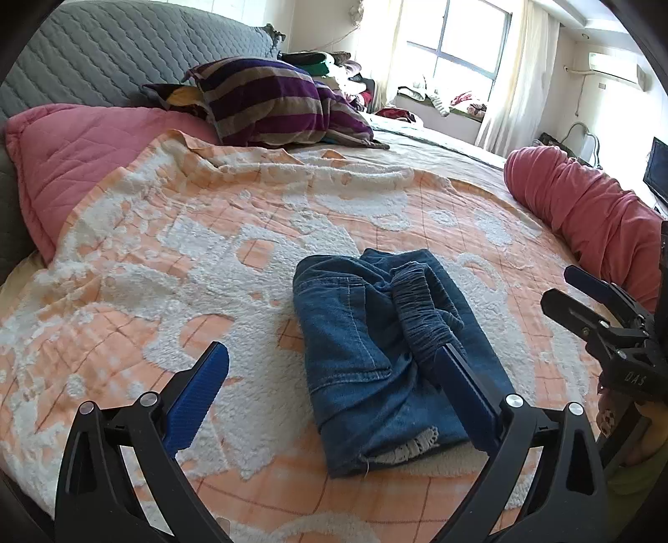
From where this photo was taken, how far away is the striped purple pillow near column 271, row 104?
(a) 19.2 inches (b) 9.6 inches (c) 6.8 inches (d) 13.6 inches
(a)
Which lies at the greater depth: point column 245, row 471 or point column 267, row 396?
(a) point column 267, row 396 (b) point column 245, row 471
(a)
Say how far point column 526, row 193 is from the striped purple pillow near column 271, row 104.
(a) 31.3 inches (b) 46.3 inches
(a)
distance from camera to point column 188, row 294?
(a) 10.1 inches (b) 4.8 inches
(a)
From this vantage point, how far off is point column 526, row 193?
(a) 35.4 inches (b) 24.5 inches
(b)
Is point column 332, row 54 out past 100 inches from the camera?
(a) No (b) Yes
(a)
